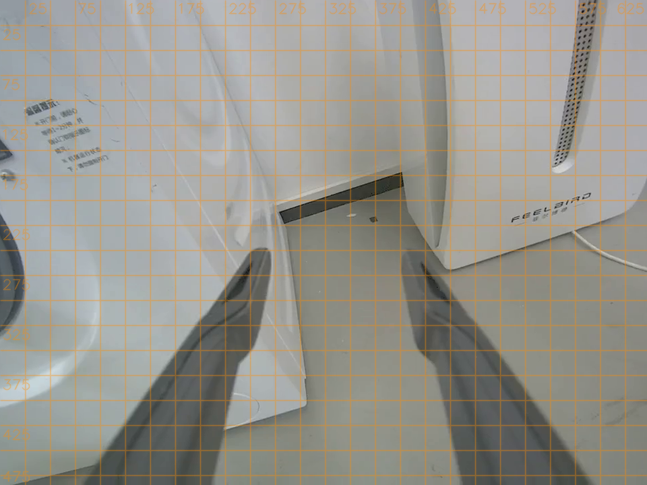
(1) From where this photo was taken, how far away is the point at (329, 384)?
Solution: I'd estimate 21.1 inches.
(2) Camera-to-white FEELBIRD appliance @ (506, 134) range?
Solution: The white FEELBIRD appliance @ (506, 134) sits about 17.3 inches away.
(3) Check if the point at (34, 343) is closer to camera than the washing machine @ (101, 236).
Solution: Nope
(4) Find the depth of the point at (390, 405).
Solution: Looks like 19.1 inches.
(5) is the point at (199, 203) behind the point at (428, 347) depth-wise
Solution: Yep
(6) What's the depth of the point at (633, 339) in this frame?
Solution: That's 17.8 inches.
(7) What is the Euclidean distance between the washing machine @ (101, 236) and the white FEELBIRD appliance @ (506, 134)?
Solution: I get 18.9 inches.
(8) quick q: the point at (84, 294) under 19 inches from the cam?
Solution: Yep
